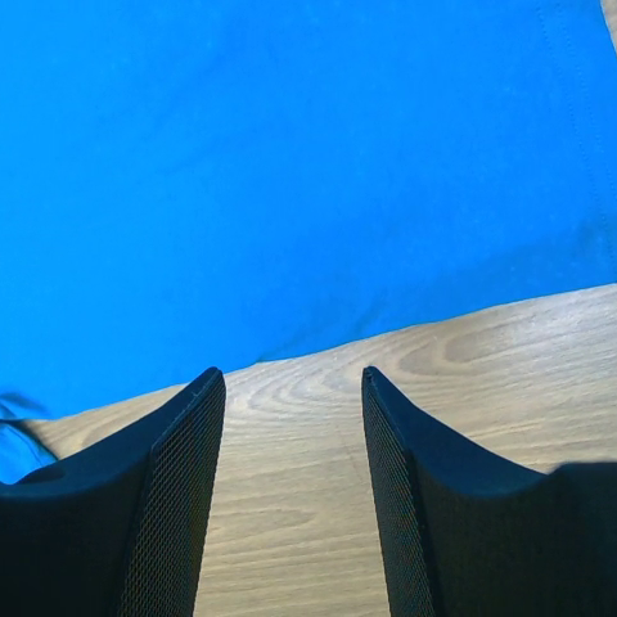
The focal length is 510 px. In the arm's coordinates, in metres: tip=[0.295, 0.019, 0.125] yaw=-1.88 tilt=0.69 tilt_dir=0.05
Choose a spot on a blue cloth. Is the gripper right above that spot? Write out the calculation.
Blue cloth: at (151, 192)
Spot straight below the gripper: (359, 299)
Offset right in the image ≈ -0.112 m
Offset up in the image ≈ 0.055 m
Image right, in the arm's axes = (cos(yaw), sin(yaw)) = (cos(-1.88), sin(-1.88)) = (-0.304, -0.953)
Image up, in the arm's axes = (-sin(yaw), cos(yaw)) = (0.953, -0.304)
Move = offset right × image right + offset up × image up = -0.112 × (-0.304, -0.953) + 0.055 × (0.953, -0.304) = (0.086, 0.090) m
New position = tip + move = (0.295, 0.019) + (0.086, 0.090) = (0.381, 0.109) m
Length of the move = √(0.086² + 0.090²) = 0.124 m
Lined up (within 0.02 m)? 0.124 ≥ 0.02, so no
